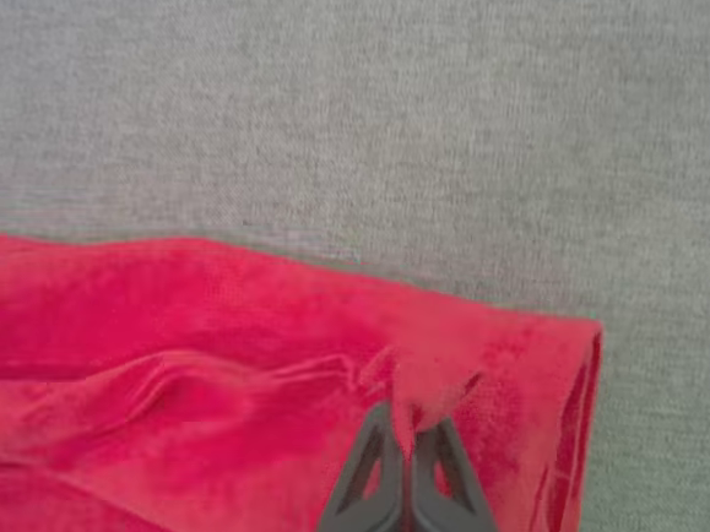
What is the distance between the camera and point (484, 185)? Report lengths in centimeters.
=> Depth: 16.4cm.
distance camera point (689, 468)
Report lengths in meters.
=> 0.140m from the camera.
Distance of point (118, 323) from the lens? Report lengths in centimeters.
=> I'd estimate 15.7cm.
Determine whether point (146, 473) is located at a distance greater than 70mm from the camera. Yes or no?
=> yes
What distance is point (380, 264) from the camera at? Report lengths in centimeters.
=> The camera is 16.5cm from point (380, 264).
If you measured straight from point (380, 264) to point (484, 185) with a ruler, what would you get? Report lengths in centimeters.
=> About 3.5cm apart.
